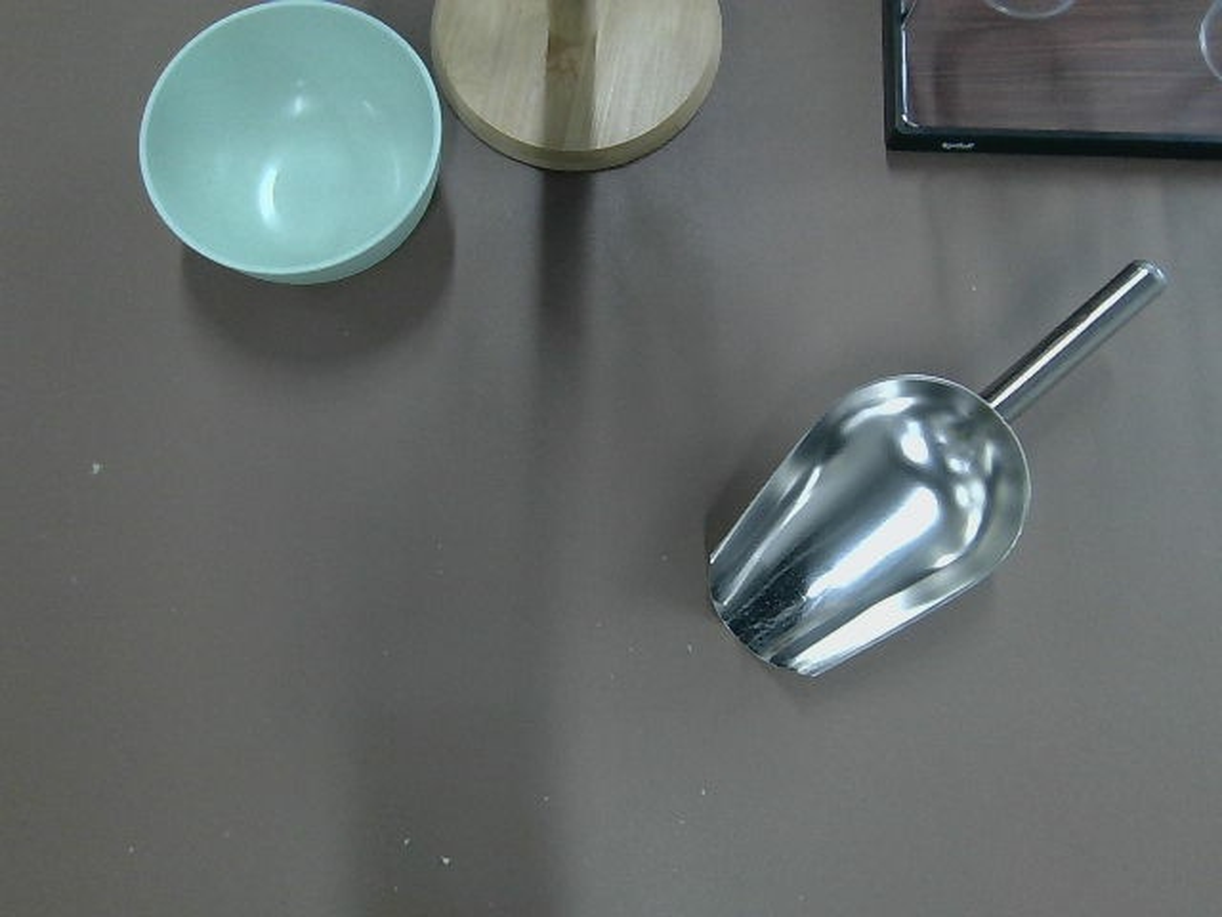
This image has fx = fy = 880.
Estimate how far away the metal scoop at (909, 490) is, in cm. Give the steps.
Physical size ≈ 24.0 cm
Edge pixels: (751, 650), (1138, 262)
Size in pixels = sqrt((1138 - 751)^2 + (650 - 262)^2) = 548 px
Depth = focal length * physical size / size in pixels = 880 * 24.0 / 548 = 38.5 cm
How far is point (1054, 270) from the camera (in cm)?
44.4
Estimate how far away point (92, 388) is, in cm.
43.2
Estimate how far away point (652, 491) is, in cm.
42.3
